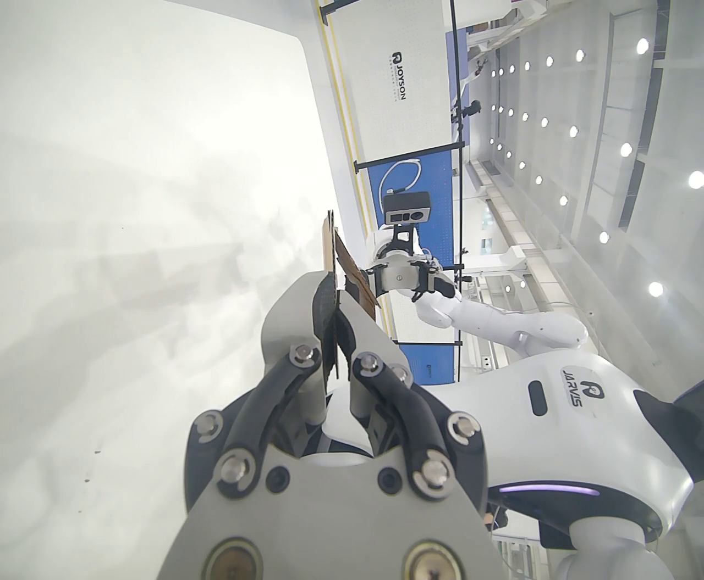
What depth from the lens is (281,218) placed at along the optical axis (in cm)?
50.6

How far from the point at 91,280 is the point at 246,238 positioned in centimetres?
22.5

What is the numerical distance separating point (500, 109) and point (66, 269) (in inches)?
321.93

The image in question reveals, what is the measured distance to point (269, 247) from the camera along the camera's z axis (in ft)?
1.52

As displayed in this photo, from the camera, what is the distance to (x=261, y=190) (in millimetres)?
448

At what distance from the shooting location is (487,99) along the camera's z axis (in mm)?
5779

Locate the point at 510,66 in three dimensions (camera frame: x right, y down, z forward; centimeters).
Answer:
(374.6, -492.1, 523.1)

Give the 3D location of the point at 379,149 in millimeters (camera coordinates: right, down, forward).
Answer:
(487, -1639, 2918)

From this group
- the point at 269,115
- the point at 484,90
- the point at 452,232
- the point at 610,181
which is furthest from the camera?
the point at 484,90

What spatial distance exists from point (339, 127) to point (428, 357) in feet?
11.34

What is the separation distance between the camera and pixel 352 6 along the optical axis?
7.347 feet

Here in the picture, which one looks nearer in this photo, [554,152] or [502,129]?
[554,152]

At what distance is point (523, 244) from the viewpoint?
574.2 centimetres

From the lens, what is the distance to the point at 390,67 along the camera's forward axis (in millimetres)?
2429

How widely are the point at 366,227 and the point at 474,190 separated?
477.1 centimetres

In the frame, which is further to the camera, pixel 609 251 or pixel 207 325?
pixel 609 251

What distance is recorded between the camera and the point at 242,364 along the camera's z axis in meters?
0.39

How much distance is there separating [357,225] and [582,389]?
9.547 ft

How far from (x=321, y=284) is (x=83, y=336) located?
0.697 feet

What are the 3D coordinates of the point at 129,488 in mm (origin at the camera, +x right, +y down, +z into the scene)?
(-187, 175, 220)

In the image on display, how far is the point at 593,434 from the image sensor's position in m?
0.35

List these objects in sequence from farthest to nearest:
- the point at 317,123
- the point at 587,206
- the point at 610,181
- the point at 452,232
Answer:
the point at 587,206, the point at 610,181, the point at 452,232, the point at 317,123
